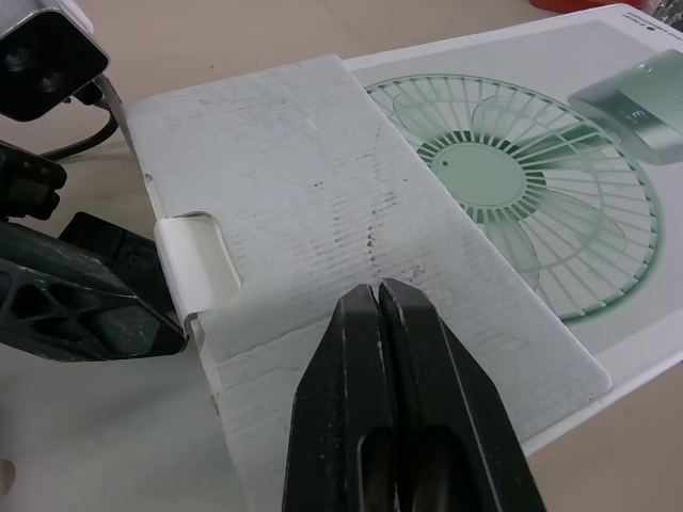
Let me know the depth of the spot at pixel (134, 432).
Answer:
15.9 cm.
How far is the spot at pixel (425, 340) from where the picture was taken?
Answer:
7.1 cm.
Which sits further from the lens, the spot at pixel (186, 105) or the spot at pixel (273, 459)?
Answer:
The spot at pixel (186, 105).
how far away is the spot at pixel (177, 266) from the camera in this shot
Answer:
10.6 cm.
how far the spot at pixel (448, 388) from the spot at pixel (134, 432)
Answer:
14.5 cm.
